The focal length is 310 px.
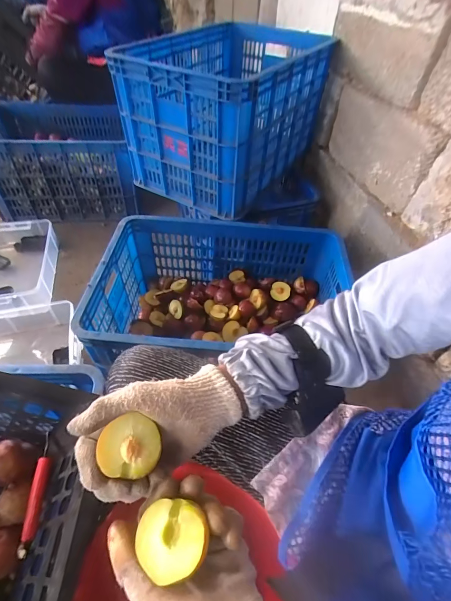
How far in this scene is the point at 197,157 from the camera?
71.3 cm

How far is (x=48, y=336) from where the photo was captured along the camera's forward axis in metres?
0.903

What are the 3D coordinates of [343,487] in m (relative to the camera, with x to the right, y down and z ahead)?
(0.131, 0.208, 0.343)

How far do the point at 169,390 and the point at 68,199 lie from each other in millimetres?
1141

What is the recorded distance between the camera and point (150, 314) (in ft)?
2.796

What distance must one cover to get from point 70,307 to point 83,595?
64.7cm

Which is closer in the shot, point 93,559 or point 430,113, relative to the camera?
point 93,559

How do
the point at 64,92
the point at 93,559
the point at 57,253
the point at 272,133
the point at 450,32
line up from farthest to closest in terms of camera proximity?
the point at 64,92
the point at 57,253
the point at 272,133
the point at 450,32
the point at 93,559

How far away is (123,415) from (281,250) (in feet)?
2.138

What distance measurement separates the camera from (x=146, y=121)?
0.731 m

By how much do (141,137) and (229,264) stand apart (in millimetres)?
388

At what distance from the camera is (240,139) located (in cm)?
65.7

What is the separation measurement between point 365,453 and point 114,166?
44.81 inches

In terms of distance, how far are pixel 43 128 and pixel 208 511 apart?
152.3 cm

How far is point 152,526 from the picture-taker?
221 mm

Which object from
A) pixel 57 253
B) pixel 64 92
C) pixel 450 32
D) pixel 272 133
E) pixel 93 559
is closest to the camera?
pixel 93 559

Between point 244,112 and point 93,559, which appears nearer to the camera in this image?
point 93,559

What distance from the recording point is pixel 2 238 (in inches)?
42.22

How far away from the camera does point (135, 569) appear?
208mm

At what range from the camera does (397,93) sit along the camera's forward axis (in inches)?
26.72

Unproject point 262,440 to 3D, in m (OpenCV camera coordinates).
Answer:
(0.043, 0.162, 0.357)

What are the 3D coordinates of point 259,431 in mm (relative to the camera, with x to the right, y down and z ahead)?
(39, 152, 359)

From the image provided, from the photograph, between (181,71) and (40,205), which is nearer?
(181,71)
